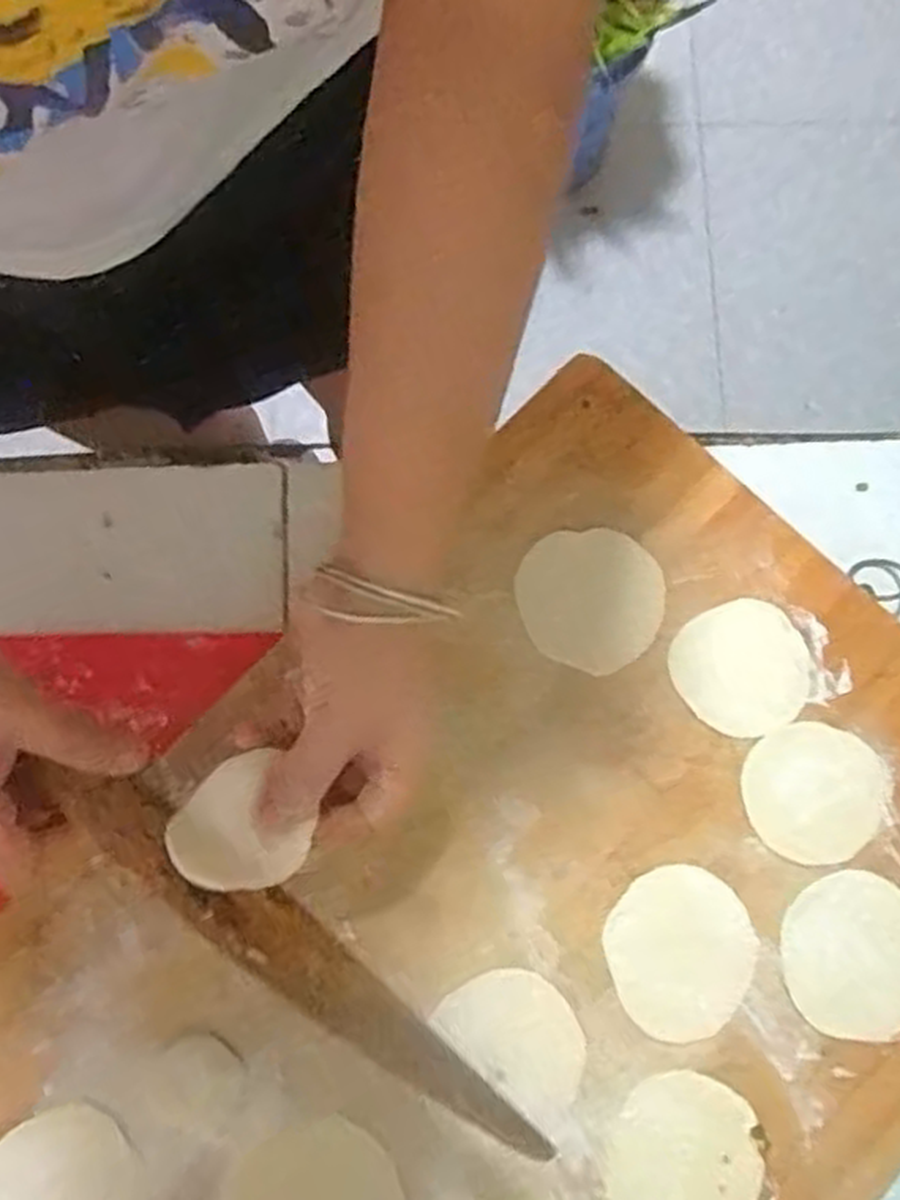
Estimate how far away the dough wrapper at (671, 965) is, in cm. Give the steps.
Opposite edges: (680, 864), (680, 1045)
Actual size ~ 8.3 cm
Size in the image = 1045 - 864 = 181 px
Focal length ~ 960 px
Depth = focal length * actual size / size in the image = 960 * 8.3 / 181 = 44.0 cm
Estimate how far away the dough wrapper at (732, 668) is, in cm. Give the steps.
Opposite edges: (667, 667), (816, 667)
Actual size ~ 7.3 cm
Size in the image = 816 - 667 = 149 px
Depth = focal length * actual size / size in the image = 960 * 7.3 / 149 = 47.0 cm
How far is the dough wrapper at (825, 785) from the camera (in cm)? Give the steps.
Opposite edges: (739, 791), (893, 791)
Actual size ~ 7.3 cm
Size in the image = 893 - 739 = 154 px
Depth = focal length * actual size / size in the image = 960 * 7.3 / 154 = 45.5 cm
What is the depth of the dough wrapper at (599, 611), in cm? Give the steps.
Opposite edges: (513, 597), (666, 597)
Actual size ~ 7.6 cm
Size in the image = 666 - 513 = 153 px
Depth = focal length * actual size / size in the image = 960 * 7.6 / 153 = 47.7 cm
